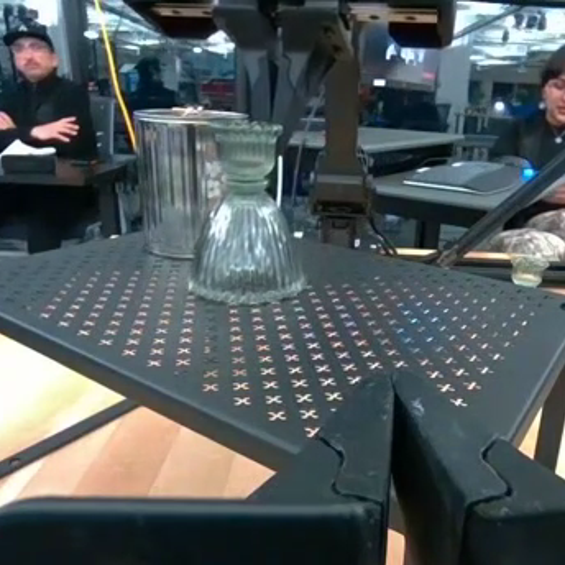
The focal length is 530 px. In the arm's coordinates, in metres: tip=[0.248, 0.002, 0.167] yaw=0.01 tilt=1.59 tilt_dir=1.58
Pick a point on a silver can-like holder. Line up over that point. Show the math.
Silver can-like holder: pixel (183, 178)
Where the gripper would land: below the image
Offset right in the image ≈ -0.110 m
Offset up in the image ≈ 0.251 m
Image right, in the arm's axes = (cos(yaw), sin(yaw)) = (cos(0.01), sin(0.01)) = (1.000, 0.010)
Image up, in the arm's axes = (-sin(yaw), cos(yaw)) = (-0.010, 1.000)
Move = offset right × image right + offset up × image up = -0.110 × (1.000, 0.010) + 0.251 × (-0.010, 1.000) = (-0.113, 0.250) m
Target = tip + move = (0.248, 0.002) + (-0.113, 0.250) = (0.135, 0.252) m
Length of the move = √((-0.113)² + 0.250²) = 0.274 m
Lined up to begin with (within 0.02 m)? 0.274 ≥ 0.02, so no
